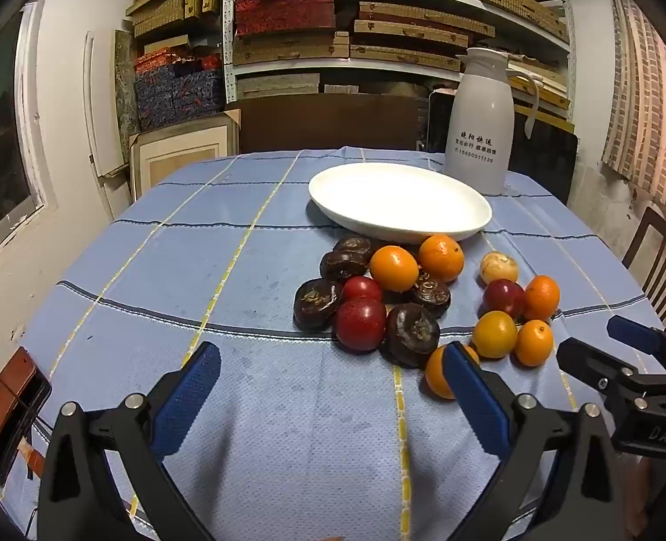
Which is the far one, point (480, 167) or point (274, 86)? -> point (274, 86)
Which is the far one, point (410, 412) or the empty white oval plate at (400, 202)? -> the empty white oval plate at (400, 202)
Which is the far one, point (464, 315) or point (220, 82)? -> point (220, 82)
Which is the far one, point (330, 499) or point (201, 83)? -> point (201, 83)
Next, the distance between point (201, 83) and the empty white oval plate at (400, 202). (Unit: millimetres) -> 1297 mm
